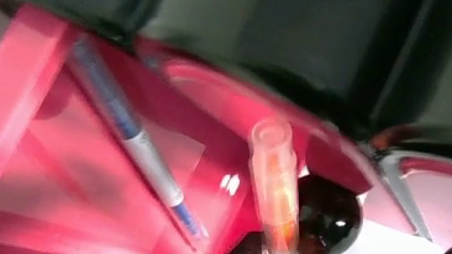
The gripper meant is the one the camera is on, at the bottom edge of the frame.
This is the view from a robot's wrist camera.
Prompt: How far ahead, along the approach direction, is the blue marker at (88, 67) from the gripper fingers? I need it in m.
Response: 0.038 m

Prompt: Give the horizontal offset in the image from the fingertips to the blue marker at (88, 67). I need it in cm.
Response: 5.8 cm left

